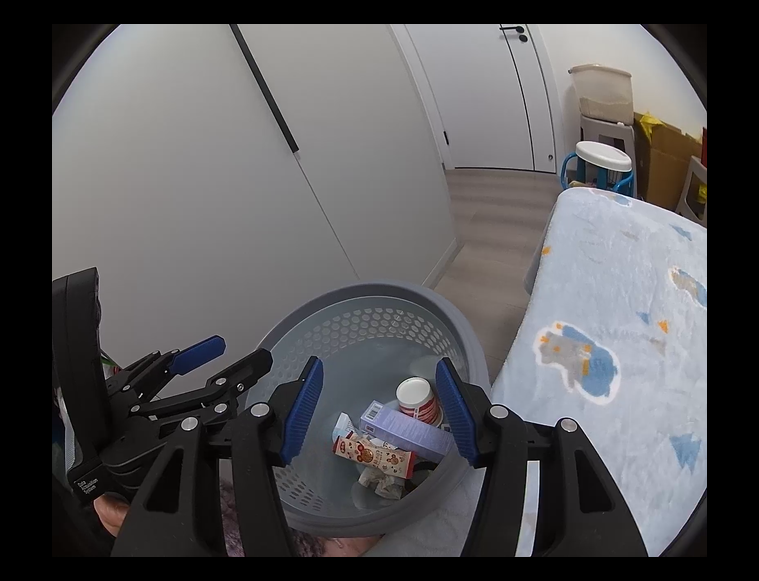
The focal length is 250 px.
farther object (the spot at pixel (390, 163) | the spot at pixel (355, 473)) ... The spot at pixel (390, 163).
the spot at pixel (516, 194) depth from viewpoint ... 1.21 m.
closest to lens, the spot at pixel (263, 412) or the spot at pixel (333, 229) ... The spot at pixel (263, 412).
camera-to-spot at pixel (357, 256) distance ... 0.62 m.
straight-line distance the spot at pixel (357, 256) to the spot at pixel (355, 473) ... 0.48 m.
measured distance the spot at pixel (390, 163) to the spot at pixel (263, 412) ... 0.68 m.
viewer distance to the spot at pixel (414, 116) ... 0.63 m.
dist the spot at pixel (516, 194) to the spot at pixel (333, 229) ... 1.20 m.
